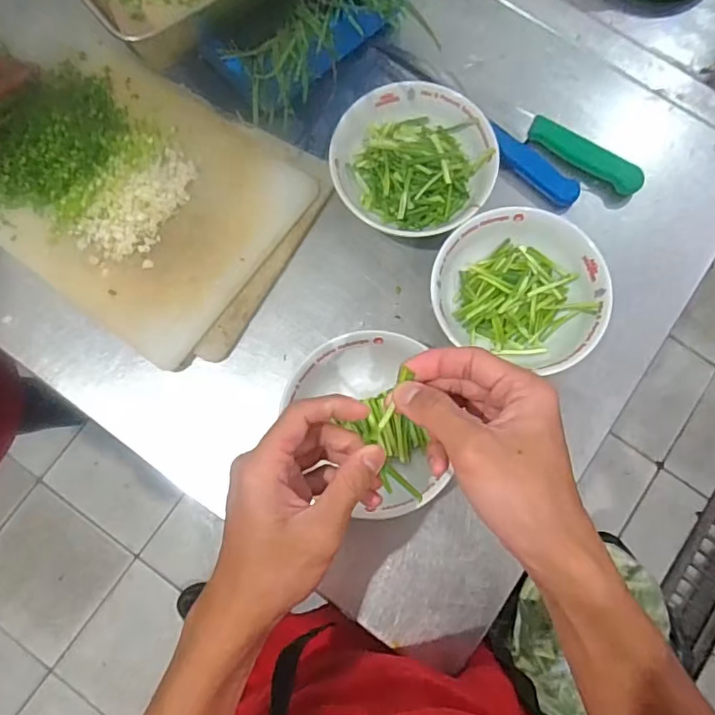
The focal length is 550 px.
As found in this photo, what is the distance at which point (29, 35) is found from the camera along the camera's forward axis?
0.555 meters

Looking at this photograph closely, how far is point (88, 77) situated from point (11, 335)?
26.7 centimetres

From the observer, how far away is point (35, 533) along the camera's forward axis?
1295 mm

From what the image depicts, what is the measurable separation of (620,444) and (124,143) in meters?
1.263

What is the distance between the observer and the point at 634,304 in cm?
53.0

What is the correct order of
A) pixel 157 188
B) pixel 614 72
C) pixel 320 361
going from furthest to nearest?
pixel 614 72
pixel 157 188
pixel 320 361

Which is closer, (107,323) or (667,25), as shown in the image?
(107,323)

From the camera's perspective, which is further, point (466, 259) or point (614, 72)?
point (614, 72)

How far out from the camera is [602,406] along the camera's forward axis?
0.511 meters

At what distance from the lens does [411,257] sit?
53.1cm

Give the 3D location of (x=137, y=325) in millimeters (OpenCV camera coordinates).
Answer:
(-203, -29, 508)

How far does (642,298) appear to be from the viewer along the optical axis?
0.531 m

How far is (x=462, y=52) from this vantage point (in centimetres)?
56.7

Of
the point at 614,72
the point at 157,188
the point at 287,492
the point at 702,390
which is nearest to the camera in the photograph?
the point at 287,492

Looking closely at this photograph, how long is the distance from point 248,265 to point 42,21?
33.8 centimetres

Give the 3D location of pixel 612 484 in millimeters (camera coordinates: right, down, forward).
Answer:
(615, 306, 1327)

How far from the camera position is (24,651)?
4.072 ft

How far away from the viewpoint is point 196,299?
0.506m

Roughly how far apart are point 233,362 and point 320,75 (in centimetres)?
29.2

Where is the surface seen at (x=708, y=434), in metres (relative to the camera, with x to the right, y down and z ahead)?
(0.846, 0.185, 1.328)

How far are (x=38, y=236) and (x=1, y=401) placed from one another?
1.007 ft

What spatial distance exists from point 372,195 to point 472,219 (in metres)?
0.101

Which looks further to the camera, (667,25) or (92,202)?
(667,25)
